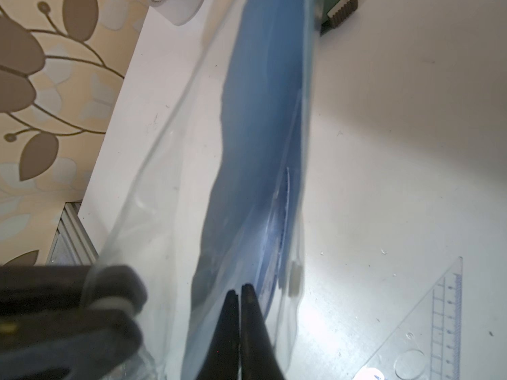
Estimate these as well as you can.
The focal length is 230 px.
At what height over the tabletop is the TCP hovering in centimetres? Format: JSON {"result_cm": 15.5}
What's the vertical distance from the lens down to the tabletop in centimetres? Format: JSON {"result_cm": 23.8}
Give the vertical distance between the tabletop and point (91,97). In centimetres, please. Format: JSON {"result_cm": 1.7}
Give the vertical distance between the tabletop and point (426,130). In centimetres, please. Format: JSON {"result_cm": 0.0}
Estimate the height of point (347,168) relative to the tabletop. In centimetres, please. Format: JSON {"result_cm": 0.0}
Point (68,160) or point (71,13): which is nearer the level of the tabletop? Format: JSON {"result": "point (68,160)"}
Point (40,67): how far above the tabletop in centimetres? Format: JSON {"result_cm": 11.1}
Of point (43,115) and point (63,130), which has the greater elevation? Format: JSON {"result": "point (43,115)"}
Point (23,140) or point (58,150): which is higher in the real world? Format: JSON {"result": "point (23,140)"}
